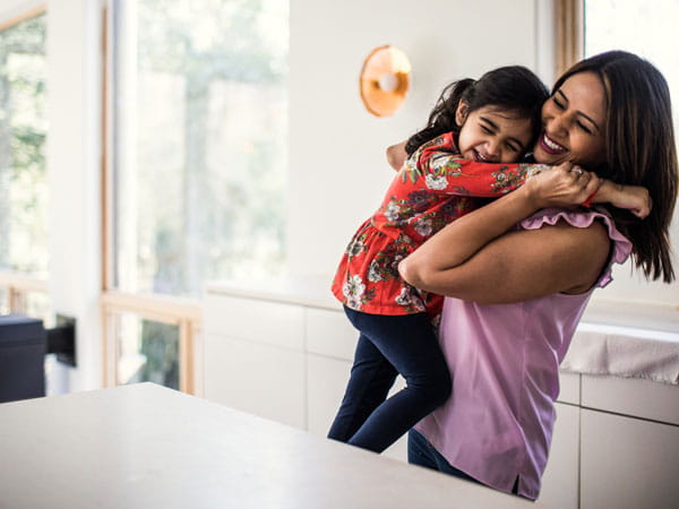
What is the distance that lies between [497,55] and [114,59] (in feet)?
8.59

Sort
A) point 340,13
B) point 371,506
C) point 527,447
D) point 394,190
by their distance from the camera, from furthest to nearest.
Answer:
point 340,13 > point 394,190 > point 527,447 > point 371,506

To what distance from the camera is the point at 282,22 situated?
344cm

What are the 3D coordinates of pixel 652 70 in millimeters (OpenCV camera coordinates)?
(469, -276, 1213)

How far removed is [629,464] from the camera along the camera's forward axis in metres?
1.61

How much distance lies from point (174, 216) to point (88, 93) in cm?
98

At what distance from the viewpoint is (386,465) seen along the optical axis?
880mm

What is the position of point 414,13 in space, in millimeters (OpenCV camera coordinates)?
(255, -819, 2731)

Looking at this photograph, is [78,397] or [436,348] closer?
[78,397]

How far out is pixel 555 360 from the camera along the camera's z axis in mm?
1284

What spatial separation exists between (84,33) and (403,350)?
3.60 meters

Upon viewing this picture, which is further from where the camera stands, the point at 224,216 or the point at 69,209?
the point at 69,209

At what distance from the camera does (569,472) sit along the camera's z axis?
1715mm

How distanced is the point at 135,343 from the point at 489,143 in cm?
329

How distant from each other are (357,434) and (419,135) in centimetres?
59

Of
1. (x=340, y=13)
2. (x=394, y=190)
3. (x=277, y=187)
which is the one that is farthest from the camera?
(x=277, y=187)

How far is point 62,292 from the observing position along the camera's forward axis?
468 centimetres

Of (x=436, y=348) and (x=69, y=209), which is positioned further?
(x=69, y=209)

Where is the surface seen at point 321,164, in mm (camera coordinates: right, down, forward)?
(-68, -347, 3101)

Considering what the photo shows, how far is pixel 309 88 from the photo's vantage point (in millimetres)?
3141

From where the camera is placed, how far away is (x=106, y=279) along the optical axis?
14.8 ft

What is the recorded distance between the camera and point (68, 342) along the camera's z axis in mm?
4572

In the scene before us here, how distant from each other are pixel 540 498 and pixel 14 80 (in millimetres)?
4697
